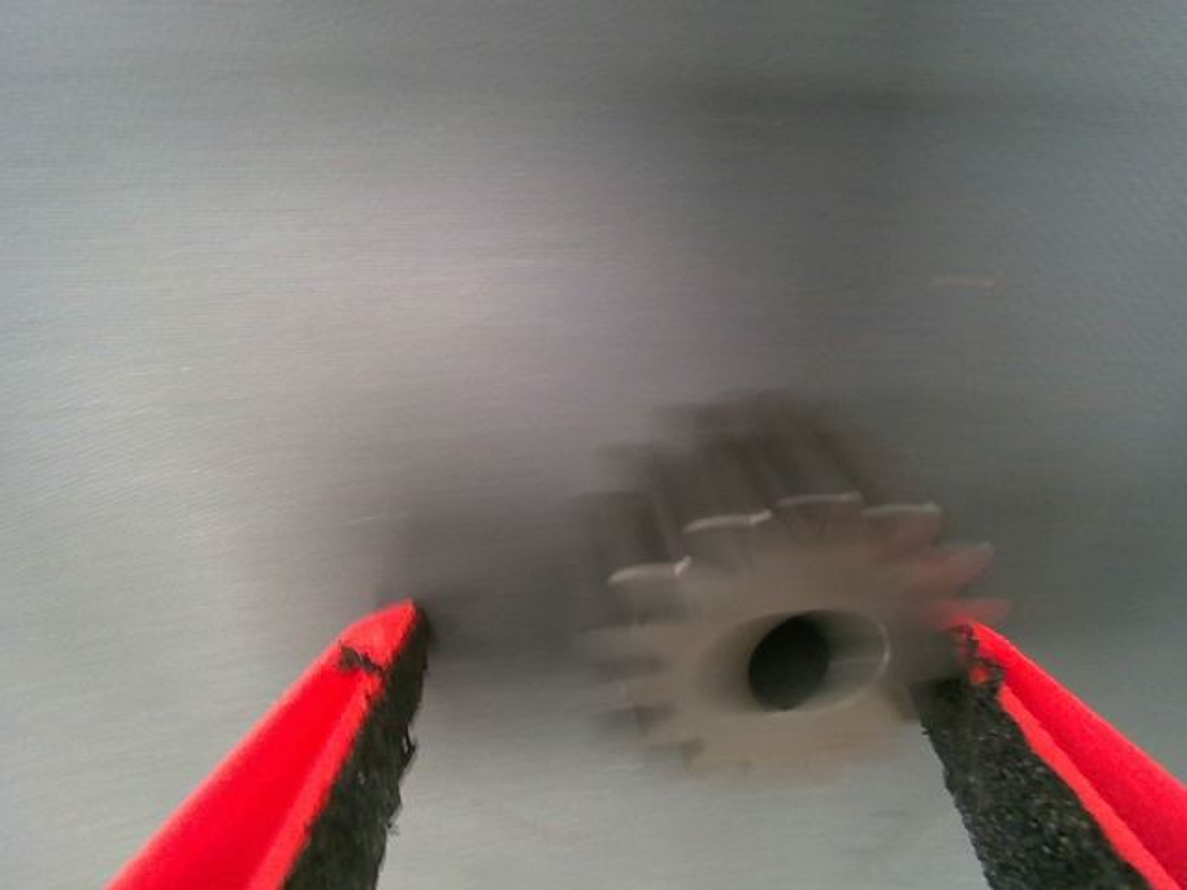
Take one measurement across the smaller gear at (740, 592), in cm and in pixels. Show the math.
True size ≈ 4.3 cm
Opposite edges: (601, 501), (907, 701)
Size in pixels = √((907 - 601)² + (701 - 501)²) = 366 px
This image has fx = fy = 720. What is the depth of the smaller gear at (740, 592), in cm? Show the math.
Depth = focal length · true size / size in pixels = 720 · 4.3 / 366 = 8.5 cm
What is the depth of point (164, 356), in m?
0.077
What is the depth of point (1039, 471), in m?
0.096
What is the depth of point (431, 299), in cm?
7.7
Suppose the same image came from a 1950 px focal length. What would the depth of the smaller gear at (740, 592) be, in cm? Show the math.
Depth = focal length · true size / size in pixels = 1950 · 4.3 / 366 = 22.9 cm
